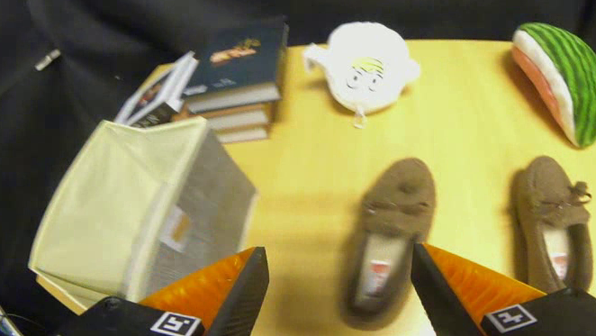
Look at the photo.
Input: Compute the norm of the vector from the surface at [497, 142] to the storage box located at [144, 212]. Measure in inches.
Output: About 22.5 inches apart.
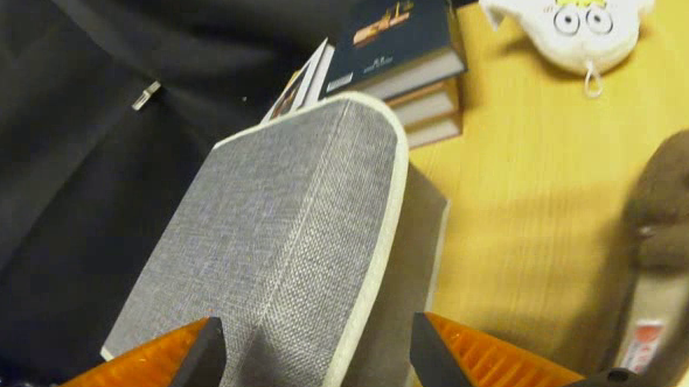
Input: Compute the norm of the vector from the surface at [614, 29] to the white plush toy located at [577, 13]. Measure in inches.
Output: About 1.7 inches apart.
